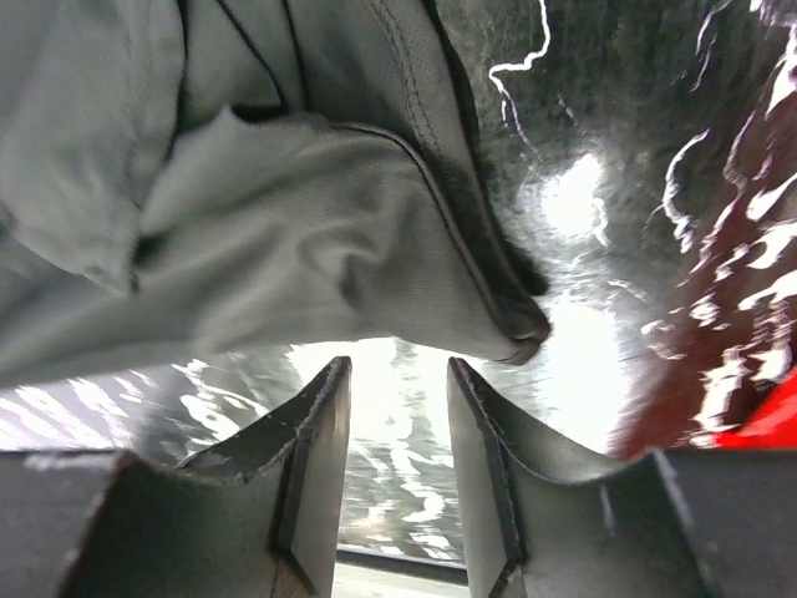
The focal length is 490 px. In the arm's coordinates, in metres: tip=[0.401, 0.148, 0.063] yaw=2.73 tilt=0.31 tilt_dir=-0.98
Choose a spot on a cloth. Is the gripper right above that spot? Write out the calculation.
Cloth: pixel (233, 175)
Where the gripper would land: (423, 298)
Error right in the picture ~ -0.065 m
Error up in the picture ~ 0.041 m
Picture right, in the arm's axes = (cos(yaw), sin(yaw)) = (cos(2.73), sin(2.73)) = (-0.916, 0.400)
Picture up, in the arm's axes = (-sin(yaw), cos(yaw)) = (-0.400, -0.916)
Move = error right * picture right + error up * picture up = -0.065 * (-0.916, 0.400) + 0.041 * (-0.400, -0.916) = (0.043, -0.064) m
Target = tip + move = (0.401, 0.148) + (0.043, -0.064) = (0.444, 0.084) m
Length of the move = sqrt(0.043**2 + (-0.064)**2) = 0.077 m
Lined up (within 0.02 m)? 0.077 >= 0.02, so no
